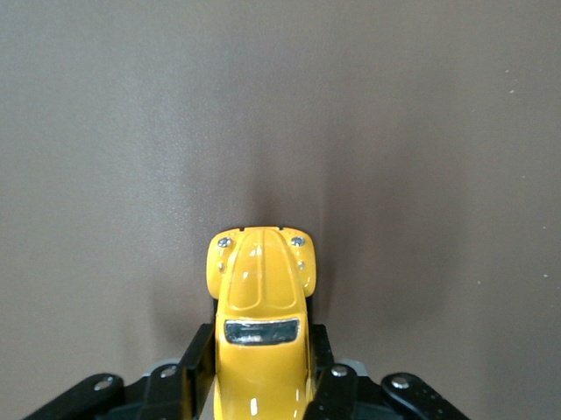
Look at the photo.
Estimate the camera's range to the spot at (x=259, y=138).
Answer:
15.7 cm
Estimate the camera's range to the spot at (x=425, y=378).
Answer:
17.6 cm
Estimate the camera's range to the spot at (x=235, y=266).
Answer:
13.9 cm
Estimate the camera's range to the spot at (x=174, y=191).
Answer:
15.7 cm
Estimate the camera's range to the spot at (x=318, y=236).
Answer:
16.4 cm
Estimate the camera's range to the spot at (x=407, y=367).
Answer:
17.5 cm
